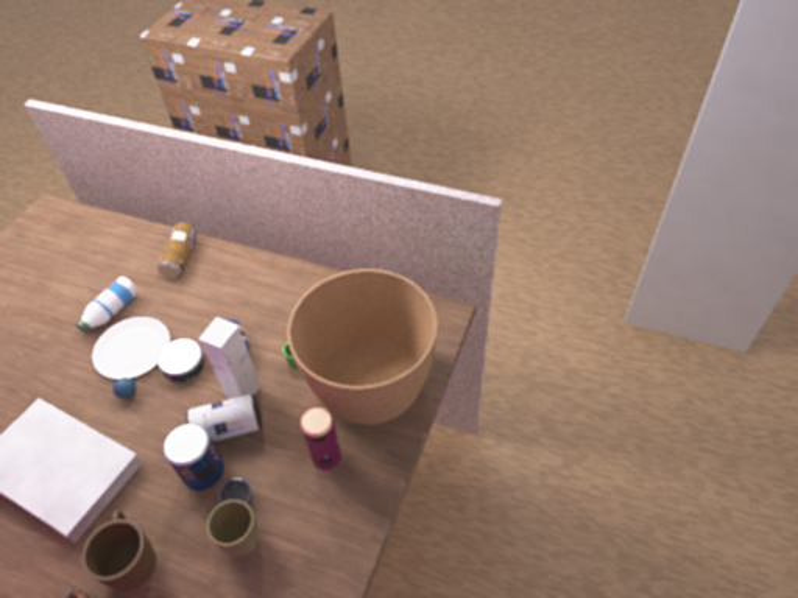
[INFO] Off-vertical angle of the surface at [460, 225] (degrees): 0
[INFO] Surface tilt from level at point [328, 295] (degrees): 85
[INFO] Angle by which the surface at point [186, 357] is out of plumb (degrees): 89
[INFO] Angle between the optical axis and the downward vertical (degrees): 40
